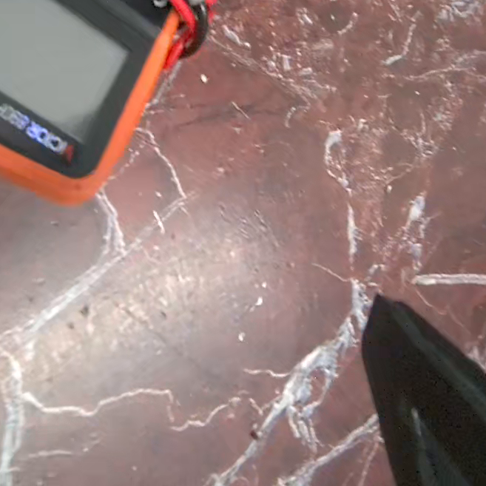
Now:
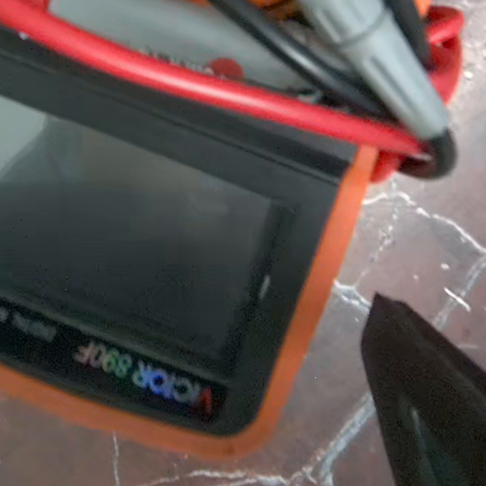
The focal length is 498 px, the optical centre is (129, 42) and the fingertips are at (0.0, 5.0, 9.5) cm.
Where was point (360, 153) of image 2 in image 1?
[162, 38]
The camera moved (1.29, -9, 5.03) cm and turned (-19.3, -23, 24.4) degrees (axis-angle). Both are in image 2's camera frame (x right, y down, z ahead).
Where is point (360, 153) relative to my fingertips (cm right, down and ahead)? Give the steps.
Match in image 1: (162, 38)
Lens distortion: small
Corrected for the turn = (162, 38) rotated by (19.3, 23, -24.4) degrees = (340, -210)
Disparity in y = -210 - 153 = -363 px
Pixels from centre = -210 - 42 = -252 px
Depth = (focal length × move down - pixels from centre × move ahead) / disparity = (498 × (-9) - (-252) × 5.03) / (-363) = (-4482 - (-1267.56)) / (-363) = -3214.44 / (-363) = 8.9 cm
Right of the camera ≈ 4.1 cm
Down from the camera ≈ 1.8 cm
Offset = (right, down, depth) - fingertips = (4.1, 1.8, 8.9) - (0.0, 5.0, 9.5) = (4.1, -3.2, -0.6) cm
Would the fingertips close on that exact spot? no
